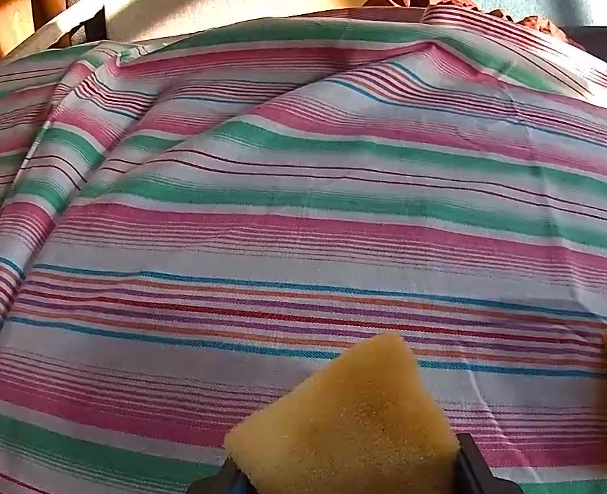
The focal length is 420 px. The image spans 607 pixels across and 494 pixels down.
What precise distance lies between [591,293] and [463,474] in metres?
0.13

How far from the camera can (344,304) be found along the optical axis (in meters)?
0.17

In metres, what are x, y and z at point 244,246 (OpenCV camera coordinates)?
(-0.027, -0.001, 0.188)

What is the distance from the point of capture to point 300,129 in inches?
9.45

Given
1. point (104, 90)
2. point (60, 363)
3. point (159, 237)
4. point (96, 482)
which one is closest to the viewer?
point (96, 482)

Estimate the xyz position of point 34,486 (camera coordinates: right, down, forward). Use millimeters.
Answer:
(-112, 85, 118)

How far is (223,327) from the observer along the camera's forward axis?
162 mm

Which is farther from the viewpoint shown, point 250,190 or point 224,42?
point 224,42

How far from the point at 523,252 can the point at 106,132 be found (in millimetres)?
279

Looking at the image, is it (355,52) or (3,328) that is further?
(355,52)

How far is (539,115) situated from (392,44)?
0.12m

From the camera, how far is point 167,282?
0.580 feet

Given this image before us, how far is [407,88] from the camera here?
10.60 inches

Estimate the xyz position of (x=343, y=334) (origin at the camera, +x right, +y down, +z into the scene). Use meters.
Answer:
(0.015, 0.034, 0.158)

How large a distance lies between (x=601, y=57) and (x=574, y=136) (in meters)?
0.64

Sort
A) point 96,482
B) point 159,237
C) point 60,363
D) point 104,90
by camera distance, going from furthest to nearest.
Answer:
point 104,90
point 159,237
point 60,363
point 96,482

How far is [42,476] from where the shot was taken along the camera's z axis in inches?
4.79

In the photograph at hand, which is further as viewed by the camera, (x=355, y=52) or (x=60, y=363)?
(x=355, y=52)

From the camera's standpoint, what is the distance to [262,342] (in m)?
0.16

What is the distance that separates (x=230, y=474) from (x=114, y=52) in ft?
1.34

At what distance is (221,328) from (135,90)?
24.7 cm

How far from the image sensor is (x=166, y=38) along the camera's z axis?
41.6cm

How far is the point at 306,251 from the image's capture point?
0.605ft
